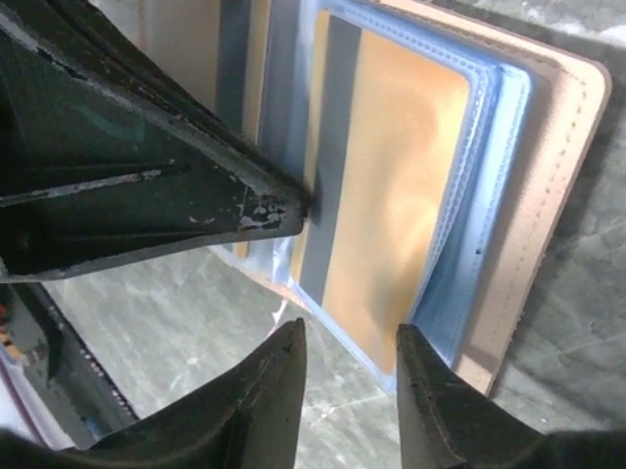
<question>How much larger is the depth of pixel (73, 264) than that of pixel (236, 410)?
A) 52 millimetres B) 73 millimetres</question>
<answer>B) 73 millimetres</answer>
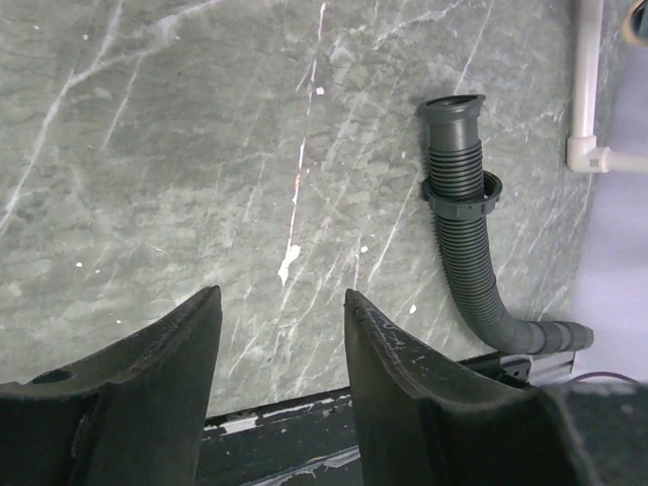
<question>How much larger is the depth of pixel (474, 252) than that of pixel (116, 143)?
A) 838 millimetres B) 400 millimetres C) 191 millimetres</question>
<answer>C) 191 millimetres</answer>
